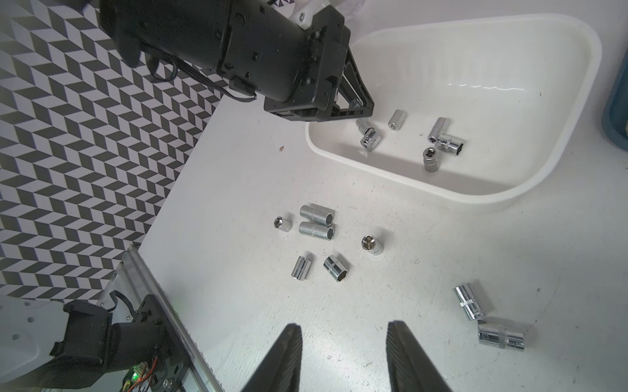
If a strip of tape covers one side edge of the picture far enough to hide the short socket at (282,223) but not the small socket at (430,154), which edge is it on: left or right?
Answer: Left
After applying np.flipud to the image, which would appear higher, the small socket at (430,154) or the short socket at (282,223)?
Answer: The short socket
If I put my fingers on the left side of the small socket at (430,154), from the camera's view, are they between the small socket at (430,154) and the short socket at (282,223)?
Answer: Yes
